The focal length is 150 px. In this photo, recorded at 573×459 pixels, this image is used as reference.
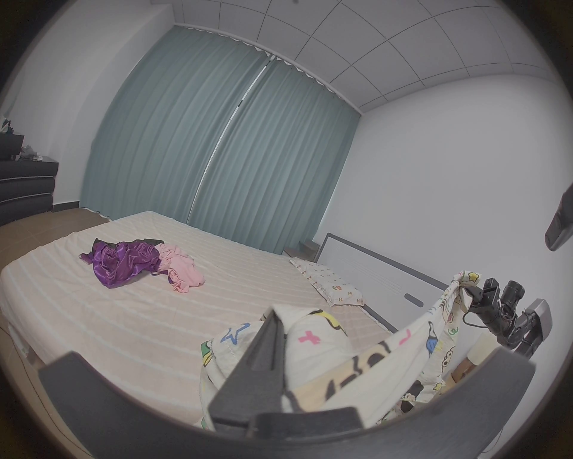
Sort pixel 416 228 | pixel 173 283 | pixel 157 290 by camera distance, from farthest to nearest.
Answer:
1. pixel 416 228
2. pixel 173 283
3. pixel 157 290

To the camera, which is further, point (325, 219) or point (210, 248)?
point (325, 219)

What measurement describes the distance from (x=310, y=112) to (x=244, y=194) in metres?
1.420

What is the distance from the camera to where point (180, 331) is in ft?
1.183

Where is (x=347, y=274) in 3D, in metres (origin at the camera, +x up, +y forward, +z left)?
(-0.431, 1.408, -0.610)

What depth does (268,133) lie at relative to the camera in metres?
1.666

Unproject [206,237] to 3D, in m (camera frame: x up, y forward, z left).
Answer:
(-0.071, 1.294, 0.701)

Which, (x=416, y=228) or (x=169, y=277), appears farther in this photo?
(x=416, y=228)

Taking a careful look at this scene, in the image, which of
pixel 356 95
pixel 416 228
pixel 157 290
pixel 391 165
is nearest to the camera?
pixel 157 290

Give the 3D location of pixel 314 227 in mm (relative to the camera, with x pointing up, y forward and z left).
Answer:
(36, 2191, -425)

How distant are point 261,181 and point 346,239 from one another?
3.893 ft

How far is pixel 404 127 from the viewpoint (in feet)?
4.066

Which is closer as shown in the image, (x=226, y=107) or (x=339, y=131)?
(x=226, y=107)

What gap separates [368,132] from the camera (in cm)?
178.0

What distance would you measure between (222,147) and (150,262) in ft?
4.876

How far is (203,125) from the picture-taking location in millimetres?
1401

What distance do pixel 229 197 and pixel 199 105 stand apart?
1158 millimetres

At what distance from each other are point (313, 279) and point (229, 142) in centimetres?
167.2

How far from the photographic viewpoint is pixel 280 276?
1.138m

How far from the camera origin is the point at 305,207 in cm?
206.6

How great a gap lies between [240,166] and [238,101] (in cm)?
80.8

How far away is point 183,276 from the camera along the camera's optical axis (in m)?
0.561

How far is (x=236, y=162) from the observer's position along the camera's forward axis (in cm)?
163.5
